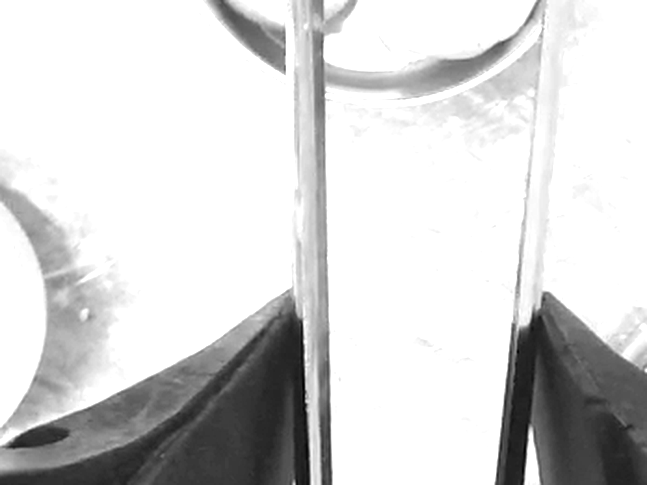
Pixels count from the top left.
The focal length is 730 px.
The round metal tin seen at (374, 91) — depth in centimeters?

~23.6 centimeters

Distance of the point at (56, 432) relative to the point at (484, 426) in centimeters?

~23.3 centimeters

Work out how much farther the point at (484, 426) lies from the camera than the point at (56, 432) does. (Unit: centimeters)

~20.7 centimeters

